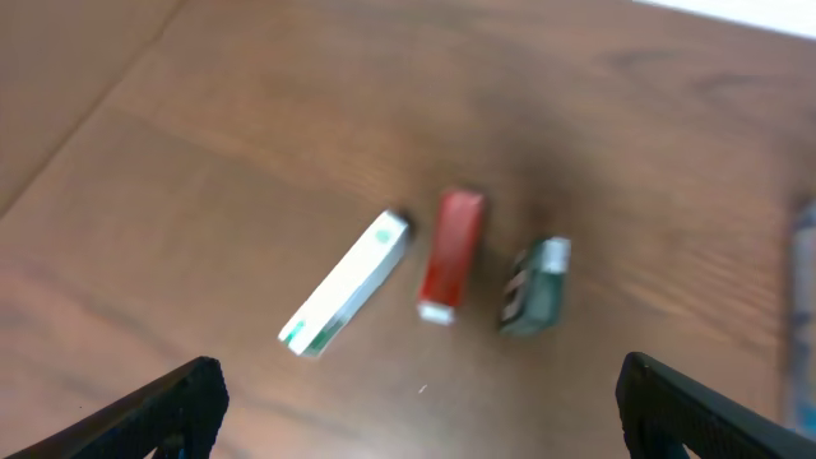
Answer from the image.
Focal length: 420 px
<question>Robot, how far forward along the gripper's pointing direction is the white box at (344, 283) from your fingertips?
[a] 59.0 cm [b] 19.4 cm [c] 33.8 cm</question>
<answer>b</answer>
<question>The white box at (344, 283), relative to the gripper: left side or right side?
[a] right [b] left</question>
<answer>b</answer>
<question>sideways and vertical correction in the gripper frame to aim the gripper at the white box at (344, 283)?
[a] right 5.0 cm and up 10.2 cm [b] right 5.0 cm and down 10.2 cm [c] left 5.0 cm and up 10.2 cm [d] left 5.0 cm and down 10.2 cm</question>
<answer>d</answer>
